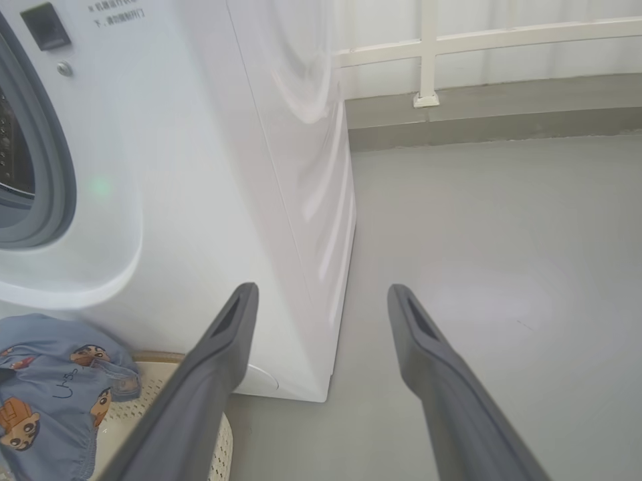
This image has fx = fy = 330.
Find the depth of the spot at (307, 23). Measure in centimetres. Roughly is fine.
37 centimeters

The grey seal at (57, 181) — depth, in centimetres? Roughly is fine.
26 centimeters

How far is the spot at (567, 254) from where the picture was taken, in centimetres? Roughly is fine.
58 centimeters

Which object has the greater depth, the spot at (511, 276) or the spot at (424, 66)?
the spot at (424, 66)

